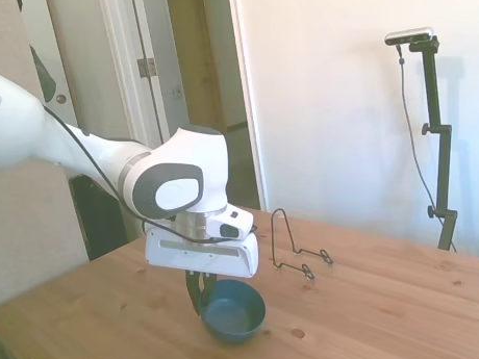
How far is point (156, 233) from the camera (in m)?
0.711
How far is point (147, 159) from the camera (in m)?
0.595
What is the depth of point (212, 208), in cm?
66.5
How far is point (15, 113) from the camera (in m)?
0.436
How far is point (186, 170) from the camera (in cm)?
60.4
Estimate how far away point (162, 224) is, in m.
0.719
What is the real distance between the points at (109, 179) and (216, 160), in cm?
16.2
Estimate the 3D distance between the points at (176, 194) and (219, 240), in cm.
13.2
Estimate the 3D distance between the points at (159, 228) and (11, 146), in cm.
31.1
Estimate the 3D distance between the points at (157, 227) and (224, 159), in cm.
17.4
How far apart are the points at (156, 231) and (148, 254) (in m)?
0.049
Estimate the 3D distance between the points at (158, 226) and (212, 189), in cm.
13.3
